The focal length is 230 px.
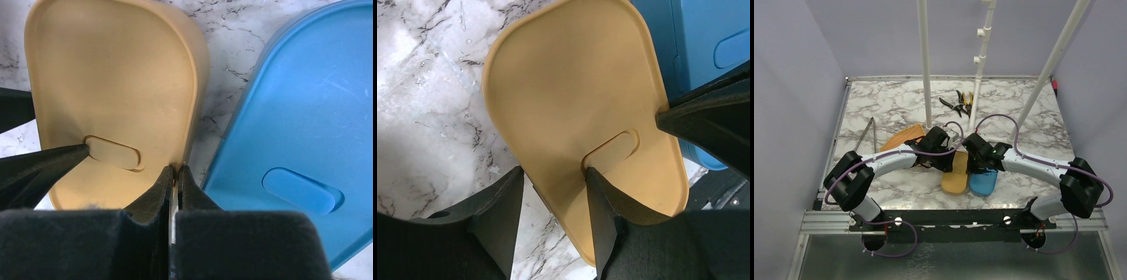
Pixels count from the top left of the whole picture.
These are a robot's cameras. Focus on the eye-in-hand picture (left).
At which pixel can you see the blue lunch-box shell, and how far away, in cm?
(291, 116), 11.3 cm

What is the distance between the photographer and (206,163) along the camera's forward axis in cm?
19.6

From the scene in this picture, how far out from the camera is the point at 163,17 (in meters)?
0.103

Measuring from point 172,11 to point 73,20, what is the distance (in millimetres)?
50

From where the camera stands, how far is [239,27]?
0.141 metres

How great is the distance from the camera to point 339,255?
144 millimetres

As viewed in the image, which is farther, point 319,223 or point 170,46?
point 319,223

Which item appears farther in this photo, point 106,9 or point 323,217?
point 323,217

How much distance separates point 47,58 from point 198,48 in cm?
8.6

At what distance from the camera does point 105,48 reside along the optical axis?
0.117 meters

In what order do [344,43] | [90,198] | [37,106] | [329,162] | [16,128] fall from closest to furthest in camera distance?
1. [344,43]
2. [329,162]
3. [37,106]
4. [90,198]
5. [16,128]

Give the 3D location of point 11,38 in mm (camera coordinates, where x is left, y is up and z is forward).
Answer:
(146, 85, 186)

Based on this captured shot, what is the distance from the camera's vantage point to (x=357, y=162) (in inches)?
4.53

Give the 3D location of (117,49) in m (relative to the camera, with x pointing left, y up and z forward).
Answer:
(0.036, 0.047, 0.116)

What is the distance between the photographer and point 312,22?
0.091 meters

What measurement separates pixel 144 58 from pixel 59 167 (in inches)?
3.30

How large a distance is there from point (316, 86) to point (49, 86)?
0.147 meters

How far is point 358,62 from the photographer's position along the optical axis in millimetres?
94
